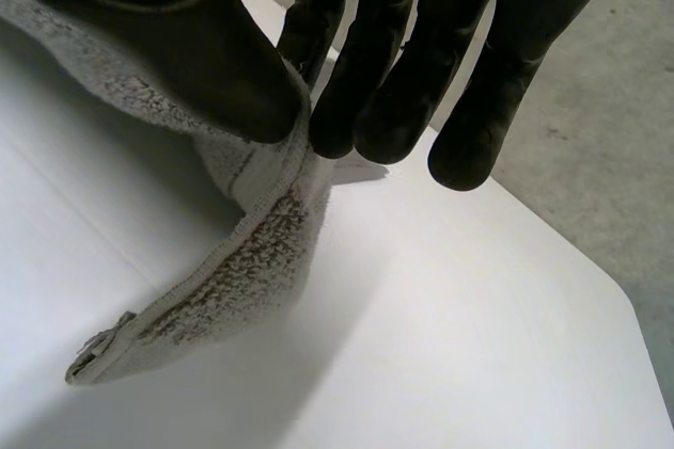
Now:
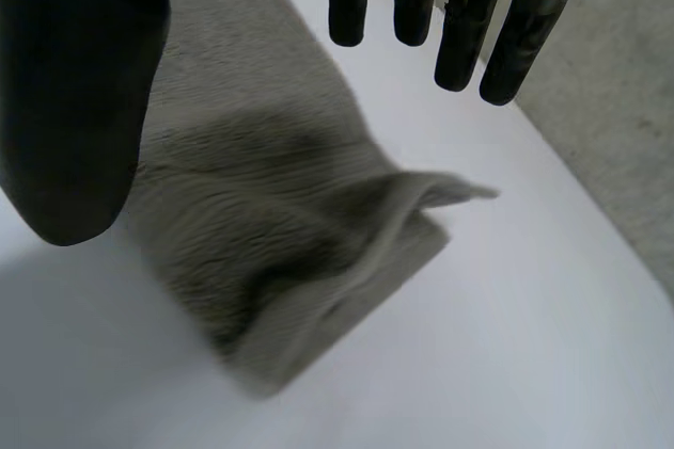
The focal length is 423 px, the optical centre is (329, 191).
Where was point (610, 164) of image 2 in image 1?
[535, 173]
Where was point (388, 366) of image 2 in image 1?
[358, 403]
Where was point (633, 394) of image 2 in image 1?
[604, 380]
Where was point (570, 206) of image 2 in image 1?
[509, 217]
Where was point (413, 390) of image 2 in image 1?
[388, 422]
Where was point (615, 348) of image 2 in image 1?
[578, 340]
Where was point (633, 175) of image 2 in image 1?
[557, 178]
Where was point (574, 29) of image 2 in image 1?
[472, 62]
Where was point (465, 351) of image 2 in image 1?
[432, 372]
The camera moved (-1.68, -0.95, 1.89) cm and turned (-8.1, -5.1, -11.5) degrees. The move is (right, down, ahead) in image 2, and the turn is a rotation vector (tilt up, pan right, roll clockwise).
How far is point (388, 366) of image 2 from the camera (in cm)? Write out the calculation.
In image 1: (358, 403)
Lens distortion: small
Without the rotation = (358, 403) rotated by (8.1, 5.1, 11.5) degrees = (358, 339)
Shift in x = 358 - 388 = -30 px
Pixels from centre = 358 - 329 = 29 px
Depth = (focal length * move right - pixels from centre * move ahead) / shift = (423 * (-1.68) - 29 * 1.89) / (-30) = (-710.64 - 54.81) / (-30) = -765.45 / (-30) = 25.5 cm
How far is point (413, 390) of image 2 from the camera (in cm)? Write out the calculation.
In image 1: (388, 422)
Lens distortion: small
Without the rotation = (388, 422) rotated by (8.1, 5.1, 11.5) degrees = (382, 362)
Shift in x = 382 - 413 = -31 px
Pixels from centre = 382 - 329 = 53 px
Depth = (focal length * move right - pixels from centre * move ahead) / shift = (423 * (-1.68) - 53 * 1.89) / (-31) = (-710.64 - 100.17) / (-31) = -810.81 / (-31) = 26.2 cm
